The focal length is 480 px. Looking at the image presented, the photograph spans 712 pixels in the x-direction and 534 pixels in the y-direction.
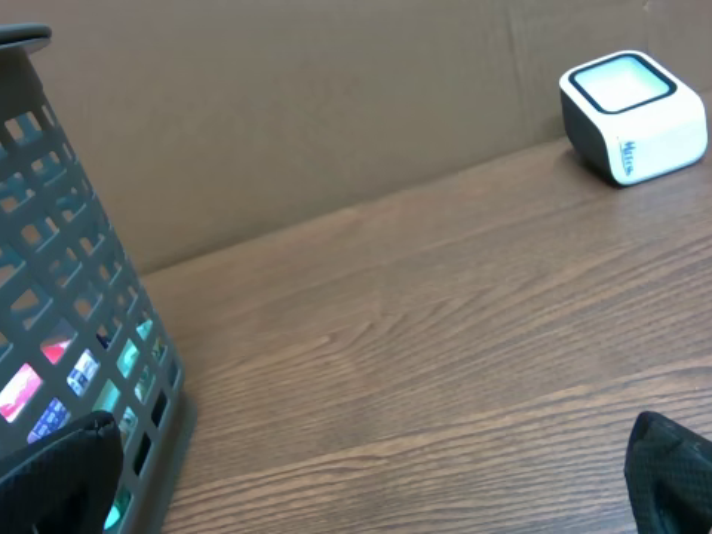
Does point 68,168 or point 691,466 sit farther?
point 68,168

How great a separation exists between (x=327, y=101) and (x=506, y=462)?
1.493ft

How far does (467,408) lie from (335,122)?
40.5 cm

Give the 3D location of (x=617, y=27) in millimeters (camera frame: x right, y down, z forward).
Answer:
(292, -267, 526)

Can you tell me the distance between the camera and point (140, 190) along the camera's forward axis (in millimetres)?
645

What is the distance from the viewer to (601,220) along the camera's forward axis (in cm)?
41.5

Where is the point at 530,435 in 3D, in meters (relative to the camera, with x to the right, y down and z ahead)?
(0.099, 0.095, 0.269)

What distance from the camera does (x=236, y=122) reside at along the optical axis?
595 millimetres

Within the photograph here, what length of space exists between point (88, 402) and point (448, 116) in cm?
48.4

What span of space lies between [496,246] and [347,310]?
0.482ft

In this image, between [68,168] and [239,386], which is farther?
[239,386]

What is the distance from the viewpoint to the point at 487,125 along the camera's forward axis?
58.5 centimetres

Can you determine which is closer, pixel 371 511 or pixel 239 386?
pixel 371 511

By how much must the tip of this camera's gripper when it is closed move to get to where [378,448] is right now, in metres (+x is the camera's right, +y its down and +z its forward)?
(0.013, 0.079, 0.204)

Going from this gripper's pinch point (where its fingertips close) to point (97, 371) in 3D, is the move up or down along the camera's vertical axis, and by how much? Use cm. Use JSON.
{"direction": "down", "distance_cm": 2.6}

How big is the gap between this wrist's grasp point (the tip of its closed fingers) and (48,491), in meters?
0.053

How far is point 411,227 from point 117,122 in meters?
0.388

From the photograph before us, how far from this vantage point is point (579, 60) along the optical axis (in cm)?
54.4

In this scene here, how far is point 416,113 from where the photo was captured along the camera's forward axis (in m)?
0.581

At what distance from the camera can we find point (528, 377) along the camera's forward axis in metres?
0.303

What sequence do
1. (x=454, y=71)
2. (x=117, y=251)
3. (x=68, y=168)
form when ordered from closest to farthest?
1. (x=68, y=168)
2. (x=117, y=251)
3. (x=454, y=71)

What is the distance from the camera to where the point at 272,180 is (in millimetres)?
632

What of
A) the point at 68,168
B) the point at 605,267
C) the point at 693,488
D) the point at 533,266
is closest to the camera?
the point at 693,488

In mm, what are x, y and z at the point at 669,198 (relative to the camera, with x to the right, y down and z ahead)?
(270, -59, 407)

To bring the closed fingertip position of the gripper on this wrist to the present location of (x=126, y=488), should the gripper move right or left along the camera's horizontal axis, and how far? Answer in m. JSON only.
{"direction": "left", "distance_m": 0.130}

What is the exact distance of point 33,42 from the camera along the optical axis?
0.860 ft

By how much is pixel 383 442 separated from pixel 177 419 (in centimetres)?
16.3
